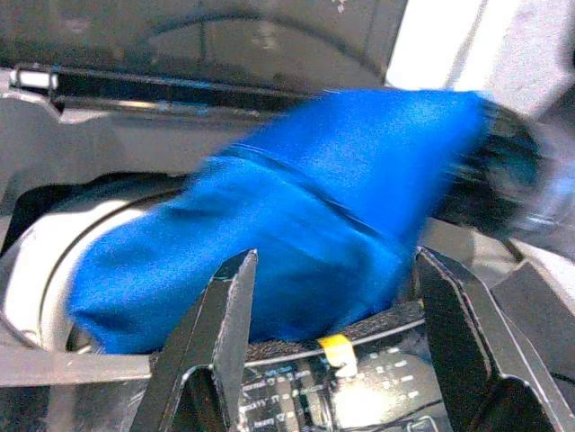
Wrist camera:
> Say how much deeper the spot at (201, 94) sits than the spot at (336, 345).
About 17.5 cm.
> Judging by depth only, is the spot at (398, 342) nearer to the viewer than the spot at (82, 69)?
Yes.
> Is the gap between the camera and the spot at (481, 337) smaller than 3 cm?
No.
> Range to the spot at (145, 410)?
About 6.3 cm.
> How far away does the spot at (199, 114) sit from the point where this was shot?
About 38.9 cm.
